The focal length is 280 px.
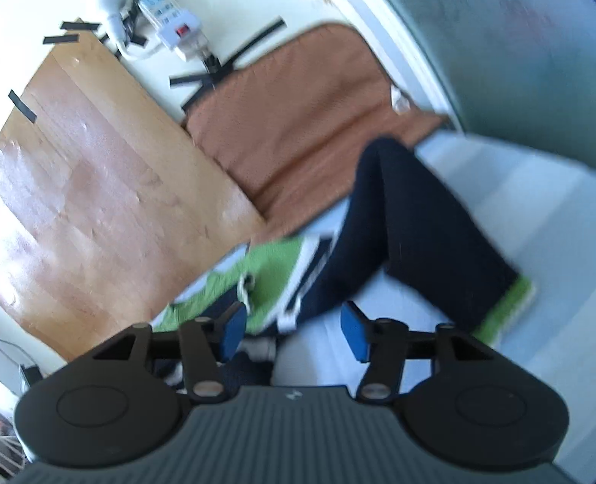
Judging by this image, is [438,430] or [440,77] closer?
[438,430]

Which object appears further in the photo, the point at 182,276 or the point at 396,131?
the point at 182,276

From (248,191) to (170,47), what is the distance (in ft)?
0.796

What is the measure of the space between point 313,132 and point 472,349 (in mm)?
340

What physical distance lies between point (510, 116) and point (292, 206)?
297 mm

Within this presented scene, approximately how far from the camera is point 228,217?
1.303 ft

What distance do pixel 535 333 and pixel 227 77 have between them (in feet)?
1.412

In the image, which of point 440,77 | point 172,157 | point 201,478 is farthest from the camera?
point 172,157

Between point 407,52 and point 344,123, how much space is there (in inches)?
5.93

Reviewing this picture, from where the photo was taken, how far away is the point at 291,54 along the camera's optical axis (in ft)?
1.100

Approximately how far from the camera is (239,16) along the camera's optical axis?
0.320m

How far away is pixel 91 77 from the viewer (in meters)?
0.304

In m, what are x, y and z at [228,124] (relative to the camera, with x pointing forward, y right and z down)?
(0.352, -0.094, -0.158)

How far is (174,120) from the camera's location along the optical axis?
0.353m

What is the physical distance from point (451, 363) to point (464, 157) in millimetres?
212

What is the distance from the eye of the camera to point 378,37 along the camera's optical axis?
34.0 cm

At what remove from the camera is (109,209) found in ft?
1.231

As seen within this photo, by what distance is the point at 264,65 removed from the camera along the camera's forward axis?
33.6 centimetres

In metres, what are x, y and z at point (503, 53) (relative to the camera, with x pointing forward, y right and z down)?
(0.186, 0.212, -0.198)

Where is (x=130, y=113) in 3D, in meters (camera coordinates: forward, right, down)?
(0.335, -0.246, -0.191)

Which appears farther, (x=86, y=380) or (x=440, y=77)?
(x=440, y=77)

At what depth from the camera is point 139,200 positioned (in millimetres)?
375

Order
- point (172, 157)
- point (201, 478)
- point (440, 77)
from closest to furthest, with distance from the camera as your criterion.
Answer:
point (201, 478) < point (440, 77) < point (172, 157)
